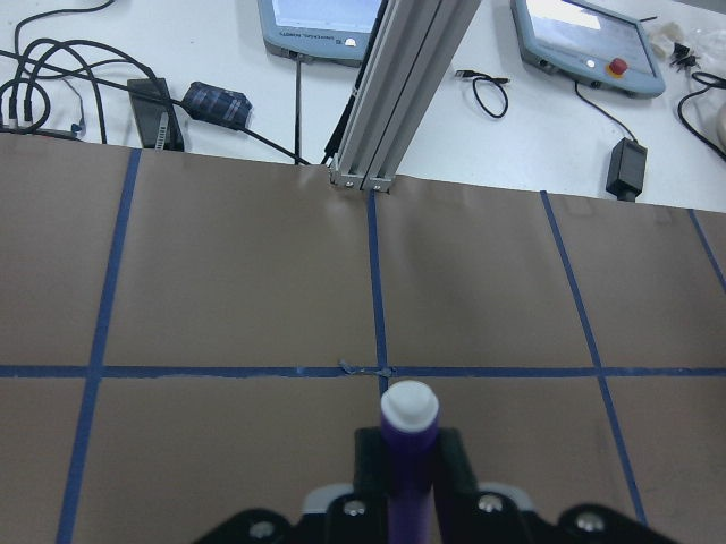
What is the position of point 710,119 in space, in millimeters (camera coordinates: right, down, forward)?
(665, -299, 1011)

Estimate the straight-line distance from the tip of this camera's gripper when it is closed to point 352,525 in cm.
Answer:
5.6

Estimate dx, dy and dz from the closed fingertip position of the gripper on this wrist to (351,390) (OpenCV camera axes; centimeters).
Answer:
(-2.6, 4.9, 31.9)

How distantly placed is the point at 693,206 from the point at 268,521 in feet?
3.152

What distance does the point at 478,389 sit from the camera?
1.685ft

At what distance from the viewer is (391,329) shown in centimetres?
52.0

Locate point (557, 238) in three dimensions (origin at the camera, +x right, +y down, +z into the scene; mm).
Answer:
(233, -43, 641)

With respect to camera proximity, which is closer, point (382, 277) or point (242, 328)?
point (242, 328)

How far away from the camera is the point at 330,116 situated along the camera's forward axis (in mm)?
733

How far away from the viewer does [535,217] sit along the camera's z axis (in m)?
0.648

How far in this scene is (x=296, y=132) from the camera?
702 mm

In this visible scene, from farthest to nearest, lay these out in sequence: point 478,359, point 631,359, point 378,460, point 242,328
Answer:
point 631,359 > point 478,359 > point 242,328 > point 378,460

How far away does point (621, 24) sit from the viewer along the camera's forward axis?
1.022 m

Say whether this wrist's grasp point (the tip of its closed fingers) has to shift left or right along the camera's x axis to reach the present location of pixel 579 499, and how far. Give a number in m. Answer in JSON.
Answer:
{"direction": "right", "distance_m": 0.185}

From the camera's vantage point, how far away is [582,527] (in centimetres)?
10.3

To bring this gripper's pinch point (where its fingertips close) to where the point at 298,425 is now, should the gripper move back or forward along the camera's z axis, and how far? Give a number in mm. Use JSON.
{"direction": "forward", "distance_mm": 291}

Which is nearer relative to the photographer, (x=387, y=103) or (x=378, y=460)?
(x=378, y=460)

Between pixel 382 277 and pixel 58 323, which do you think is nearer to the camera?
pixel 58 323

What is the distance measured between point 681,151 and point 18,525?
1.063 metres

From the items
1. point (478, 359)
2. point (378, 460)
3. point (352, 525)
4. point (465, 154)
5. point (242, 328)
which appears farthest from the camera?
point (465, 154)

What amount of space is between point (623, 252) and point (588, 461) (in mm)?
280

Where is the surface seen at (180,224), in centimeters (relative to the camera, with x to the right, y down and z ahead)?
(-18.0, -4.8, 51.3)

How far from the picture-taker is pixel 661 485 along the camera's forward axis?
51.7 centimetres

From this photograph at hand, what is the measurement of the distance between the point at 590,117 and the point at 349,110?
22.12 inches

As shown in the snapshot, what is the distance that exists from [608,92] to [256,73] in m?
0.641

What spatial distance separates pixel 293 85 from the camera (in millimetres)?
741

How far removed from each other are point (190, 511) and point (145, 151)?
35.2 centimetres
